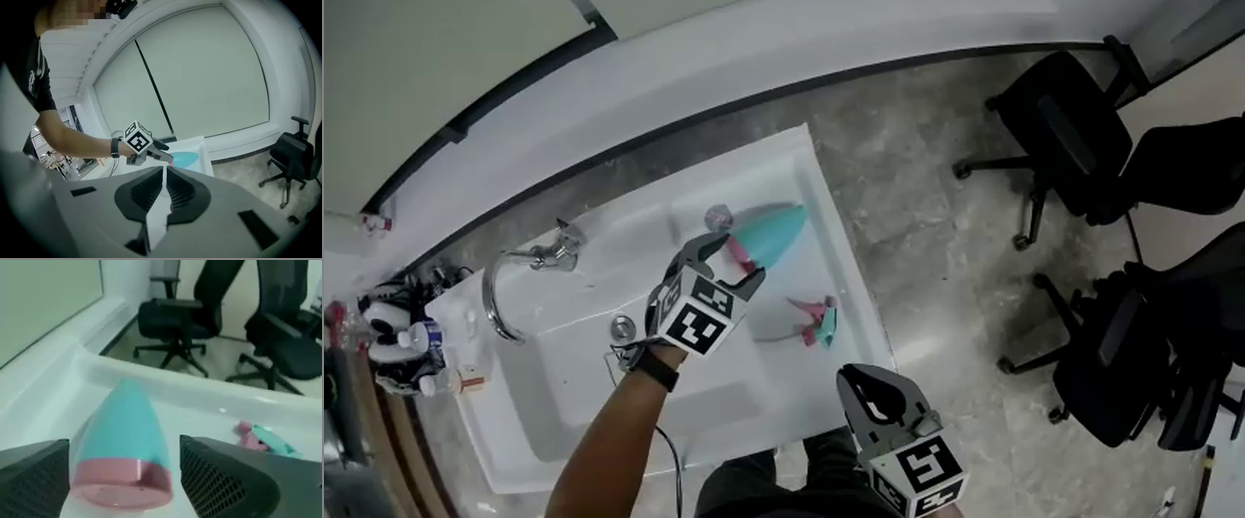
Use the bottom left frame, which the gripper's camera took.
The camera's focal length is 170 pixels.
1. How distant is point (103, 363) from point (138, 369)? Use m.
It comes to 0.060 m.
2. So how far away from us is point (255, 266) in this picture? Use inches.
Depth: 59.0 in.
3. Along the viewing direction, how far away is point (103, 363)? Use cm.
About 27.0 cm.
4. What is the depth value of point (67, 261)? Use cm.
Close to 89.5 cm.
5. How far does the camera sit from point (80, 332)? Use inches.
The camera is 41.3 in from point (80, 332).
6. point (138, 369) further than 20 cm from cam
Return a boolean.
true
